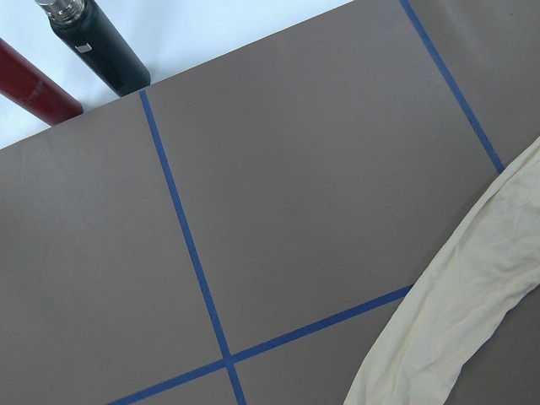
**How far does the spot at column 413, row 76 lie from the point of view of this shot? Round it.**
53cm

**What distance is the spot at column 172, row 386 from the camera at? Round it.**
48cm

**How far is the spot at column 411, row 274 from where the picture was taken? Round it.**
47cm

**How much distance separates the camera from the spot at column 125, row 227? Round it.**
53cm

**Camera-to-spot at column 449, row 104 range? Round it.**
52cm

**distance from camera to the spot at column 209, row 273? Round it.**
50cm

